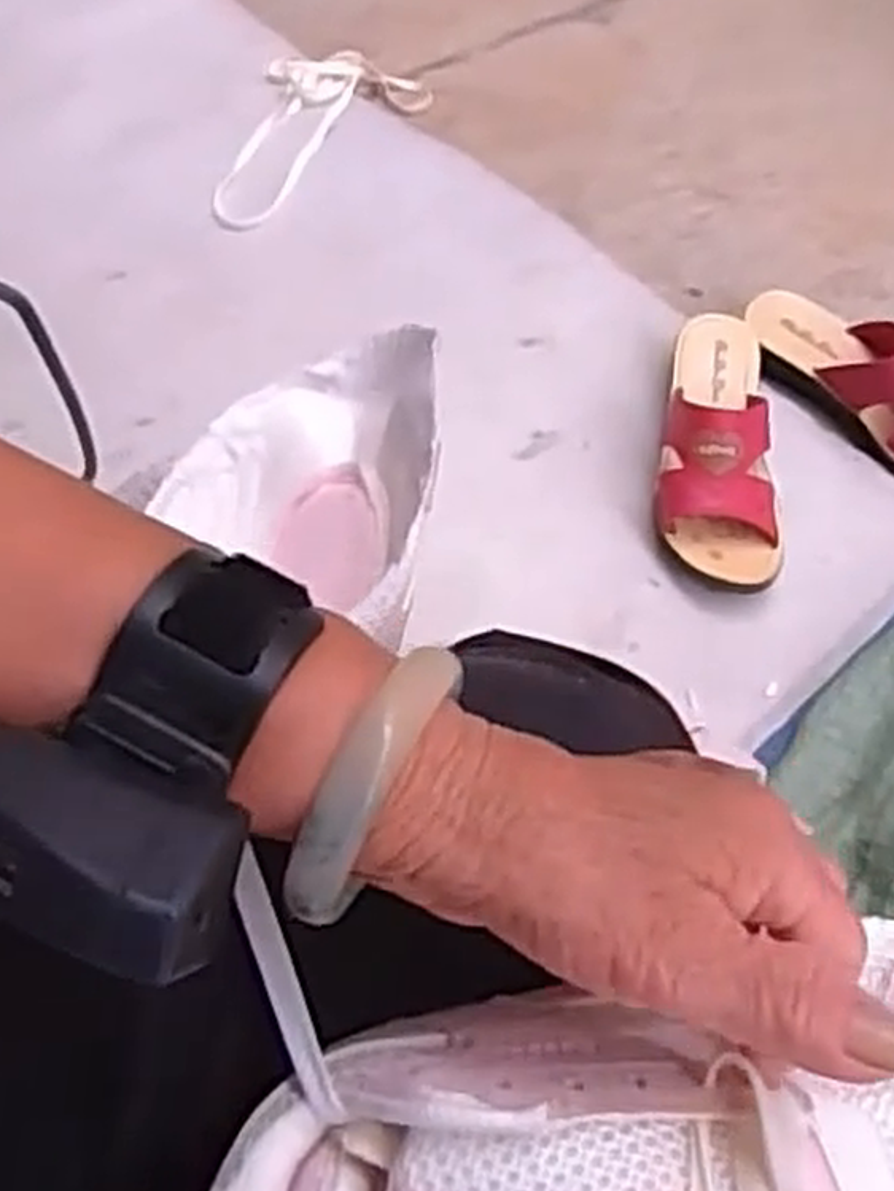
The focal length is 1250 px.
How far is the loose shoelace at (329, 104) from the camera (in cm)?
115.9
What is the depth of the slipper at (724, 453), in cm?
92.0
